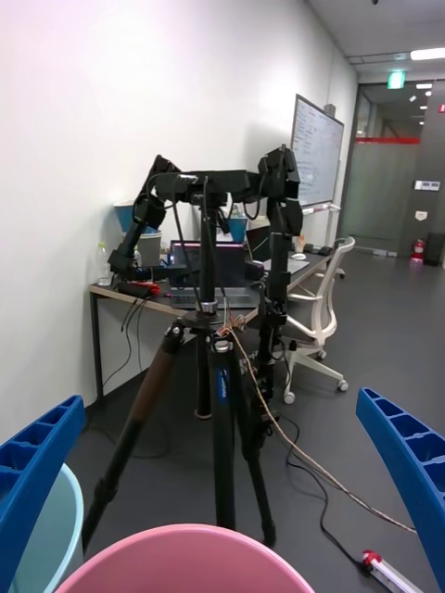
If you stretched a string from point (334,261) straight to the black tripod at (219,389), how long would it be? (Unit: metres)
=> 1.39
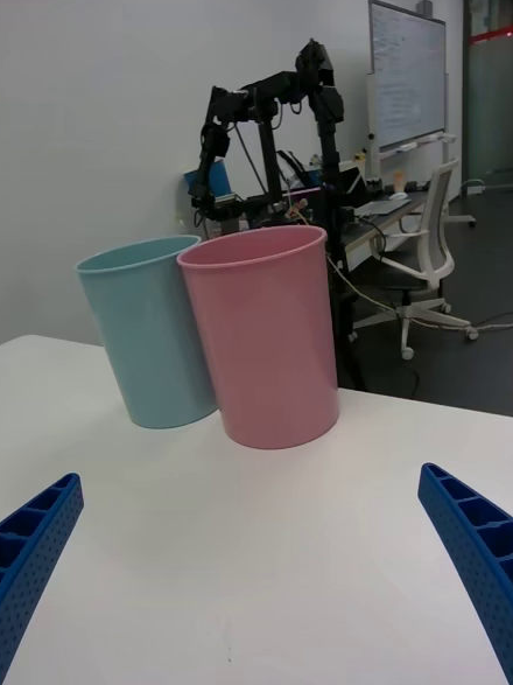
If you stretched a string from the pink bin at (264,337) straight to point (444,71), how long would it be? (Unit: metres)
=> 4.81
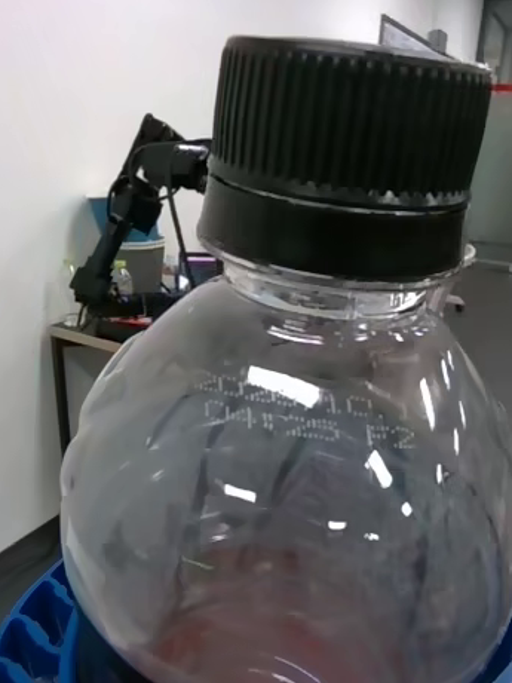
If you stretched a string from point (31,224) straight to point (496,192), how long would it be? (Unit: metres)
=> 5.61
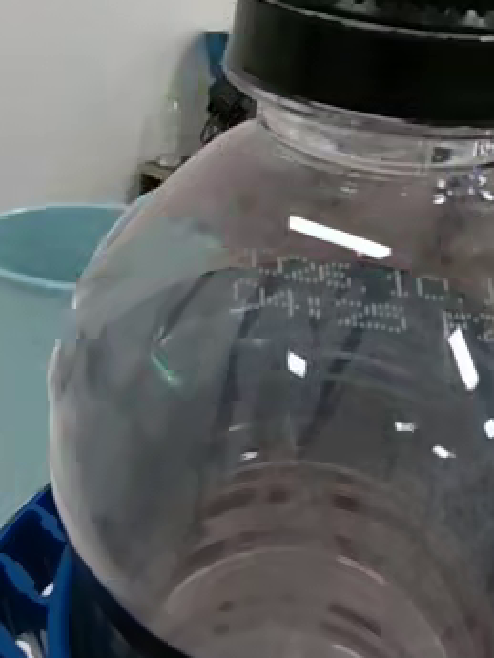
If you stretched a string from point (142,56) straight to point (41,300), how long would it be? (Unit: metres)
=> 1.62
